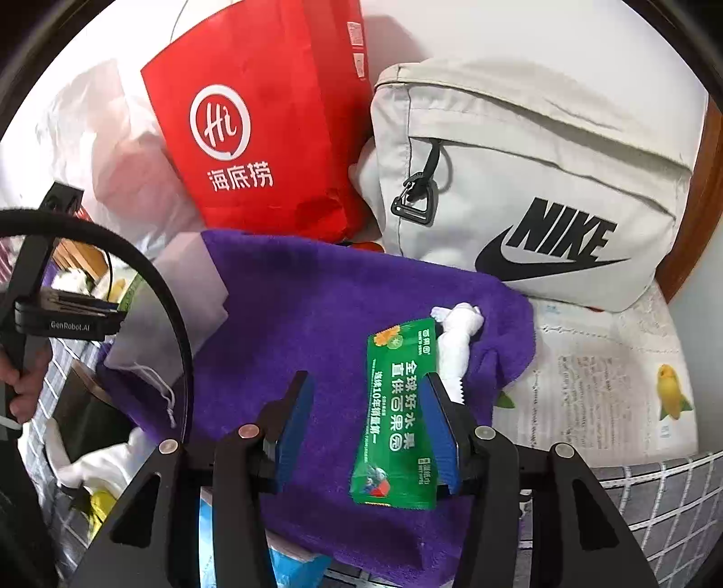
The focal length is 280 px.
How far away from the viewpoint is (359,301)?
233 mm

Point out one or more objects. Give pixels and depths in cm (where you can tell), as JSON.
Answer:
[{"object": "grey checked cover", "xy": [654, 497]}, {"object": "white rolled cloth", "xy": [457, 334], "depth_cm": 17.2}, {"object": "dark green wet-wipe sachet", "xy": [398, 415], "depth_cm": 15.8}, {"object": "grey Nike bag", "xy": [533, 180], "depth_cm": 15.4}]

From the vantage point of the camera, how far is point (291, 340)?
0.719 ft

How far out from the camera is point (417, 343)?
0.184 metres

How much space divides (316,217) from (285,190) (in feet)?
0.135

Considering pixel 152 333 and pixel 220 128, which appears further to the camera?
pixel 220 128

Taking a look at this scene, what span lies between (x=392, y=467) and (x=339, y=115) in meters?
0.263

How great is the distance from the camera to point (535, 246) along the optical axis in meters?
0.177

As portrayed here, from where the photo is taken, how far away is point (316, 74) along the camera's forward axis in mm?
153

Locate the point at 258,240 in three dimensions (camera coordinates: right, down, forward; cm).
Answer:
(-11.2, -6.8, 26.2)

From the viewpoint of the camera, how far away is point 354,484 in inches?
5.63

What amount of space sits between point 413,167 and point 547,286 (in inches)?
5.79

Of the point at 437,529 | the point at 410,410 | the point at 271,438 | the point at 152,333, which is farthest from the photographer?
the point at 152,333

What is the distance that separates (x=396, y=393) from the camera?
0.553ft

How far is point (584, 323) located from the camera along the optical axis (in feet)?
0.664

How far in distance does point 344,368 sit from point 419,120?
19.2cm

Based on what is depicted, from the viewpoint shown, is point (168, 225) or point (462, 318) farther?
point (168, 225)

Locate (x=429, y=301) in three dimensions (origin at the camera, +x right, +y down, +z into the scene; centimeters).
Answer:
(4.8, -0.5, 21.5)
